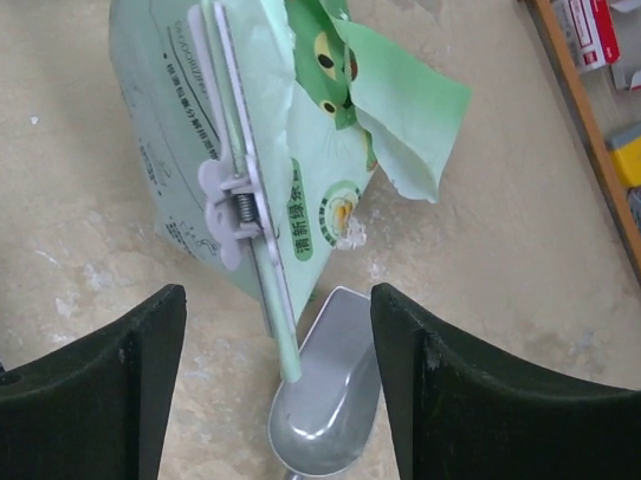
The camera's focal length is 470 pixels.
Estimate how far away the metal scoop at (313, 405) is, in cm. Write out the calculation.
Actual size ≈ 7.6 cm
Edges: (280, 389), (369, 434)
Apparent size = √((369 − 280)² + (434 − 389)²) = 100 px
Distance from the camera = focal length × actual size ÷ apparent size = 470 × 7.6 ÷ 100 = 35.7 cm
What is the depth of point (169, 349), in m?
0.13
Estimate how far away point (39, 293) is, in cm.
33.8
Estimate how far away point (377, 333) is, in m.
0.14
